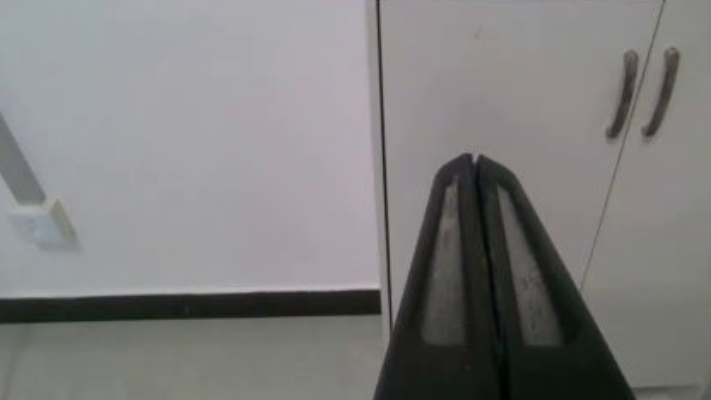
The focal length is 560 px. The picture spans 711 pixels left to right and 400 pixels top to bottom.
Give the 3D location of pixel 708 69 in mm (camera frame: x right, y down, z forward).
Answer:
(335, -125, 494)

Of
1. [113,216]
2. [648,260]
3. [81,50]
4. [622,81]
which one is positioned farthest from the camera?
[113,216]

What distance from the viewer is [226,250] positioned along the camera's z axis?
42.53 inches

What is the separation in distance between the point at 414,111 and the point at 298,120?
0.388 m

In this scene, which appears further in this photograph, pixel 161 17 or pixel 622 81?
pixel 161 17

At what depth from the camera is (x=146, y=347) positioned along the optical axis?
3.804 feet

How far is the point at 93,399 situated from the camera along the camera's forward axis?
3.610 ft

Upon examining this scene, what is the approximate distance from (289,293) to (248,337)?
0.122 metres

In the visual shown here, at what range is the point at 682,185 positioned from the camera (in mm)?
584

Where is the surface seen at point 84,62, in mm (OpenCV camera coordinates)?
(-376, -194, 844)

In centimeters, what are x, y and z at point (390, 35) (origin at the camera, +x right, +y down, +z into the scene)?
(3.1, -13.9, 47.5)

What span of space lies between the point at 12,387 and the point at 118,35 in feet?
2.382

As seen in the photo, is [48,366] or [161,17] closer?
[161,17]

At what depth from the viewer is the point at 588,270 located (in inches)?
26.71

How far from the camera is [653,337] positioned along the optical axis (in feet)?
2.537

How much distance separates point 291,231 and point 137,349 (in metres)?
0.404

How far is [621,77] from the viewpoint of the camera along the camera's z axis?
50.2cm

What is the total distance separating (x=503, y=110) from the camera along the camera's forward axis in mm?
525

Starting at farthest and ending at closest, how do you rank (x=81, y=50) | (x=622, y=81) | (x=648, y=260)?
(x=81, y=50), (x=648, y=260), (x=622, y=81)

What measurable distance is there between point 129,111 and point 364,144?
355 millimetres

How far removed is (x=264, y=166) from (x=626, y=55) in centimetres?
61.0

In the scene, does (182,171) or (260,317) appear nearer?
(182,171)

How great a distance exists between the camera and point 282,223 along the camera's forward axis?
1.028 m
